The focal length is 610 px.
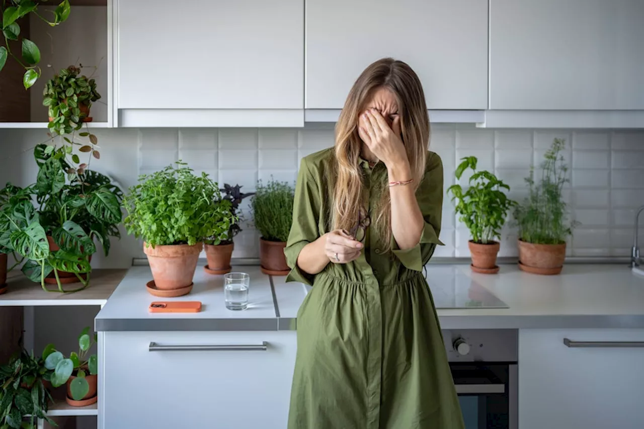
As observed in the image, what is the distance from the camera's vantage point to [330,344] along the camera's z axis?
4.79 ft

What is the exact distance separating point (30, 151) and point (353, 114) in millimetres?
1492

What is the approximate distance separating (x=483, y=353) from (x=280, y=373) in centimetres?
60

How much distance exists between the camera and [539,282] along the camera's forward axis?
84.7 inches

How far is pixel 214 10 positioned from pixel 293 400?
4.10 feet

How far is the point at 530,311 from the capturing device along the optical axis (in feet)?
5.86

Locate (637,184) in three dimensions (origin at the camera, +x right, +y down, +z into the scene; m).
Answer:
(1.29, -0.12, 2.48)

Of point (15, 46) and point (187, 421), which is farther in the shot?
point (15, 46)

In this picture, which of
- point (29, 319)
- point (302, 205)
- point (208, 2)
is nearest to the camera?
point (302, 205)

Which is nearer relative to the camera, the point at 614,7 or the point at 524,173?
the point at 614,7

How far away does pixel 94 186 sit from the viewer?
214cm

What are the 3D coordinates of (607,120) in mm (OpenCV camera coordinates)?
(983, -324, 2088)

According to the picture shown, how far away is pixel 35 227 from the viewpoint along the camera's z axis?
1.87 meters

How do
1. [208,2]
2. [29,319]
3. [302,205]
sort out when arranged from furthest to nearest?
[29,319] > [208,2] > [302,205]

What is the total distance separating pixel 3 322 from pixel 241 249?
0.89 meters

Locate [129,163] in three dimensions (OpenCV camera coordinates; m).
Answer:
(-0.75, -0.20, 2.36)

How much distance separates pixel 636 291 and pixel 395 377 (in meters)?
1.06

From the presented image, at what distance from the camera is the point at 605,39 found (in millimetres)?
2045

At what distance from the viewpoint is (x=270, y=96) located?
6.55ft

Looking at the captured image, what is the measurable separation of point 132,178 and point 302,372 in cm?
123

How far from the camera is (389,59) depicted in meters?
1.49

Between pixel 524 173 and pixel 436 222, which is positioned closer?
pixel 436 222

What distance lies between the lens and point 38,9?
7.31 ft
